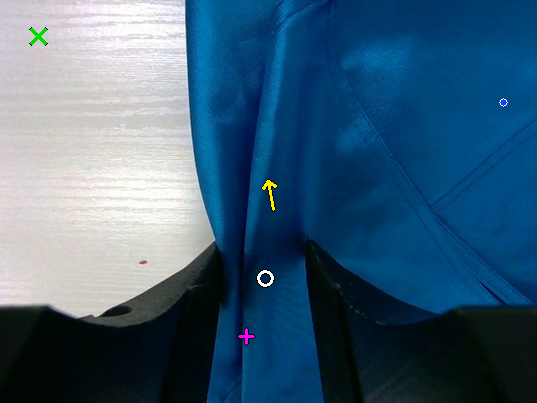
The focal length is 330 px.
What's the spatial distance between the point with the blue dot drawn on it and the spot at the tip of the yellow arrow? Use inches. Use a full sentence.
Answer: Measured point to point, the point with the blue dot drawn on it and the spot at the tip of the yellow arrow are 4.2 inches apart.
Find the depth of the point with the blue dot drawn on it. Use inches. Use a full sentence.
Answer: The point with the blue dot drawn on it appears at a camera distance of 5.4 inches.
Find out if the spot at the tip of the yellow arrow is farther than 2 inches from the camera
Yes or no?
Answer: Yes
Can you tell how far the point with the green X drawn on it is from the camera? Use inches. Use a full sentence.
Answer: The estimated depth of the point with the green X drawn on it from the camera is 5.2 inches.
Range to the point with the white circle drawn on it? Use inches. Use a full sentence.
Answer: The estimated depth of the point with the white circle drawn on it from the camera is 5.7 inches.
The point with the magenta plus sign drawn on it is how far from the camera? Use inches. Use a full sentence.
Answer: The distance from the camera to the point with the magenta plus sign drawn on it is 6.1 inches.
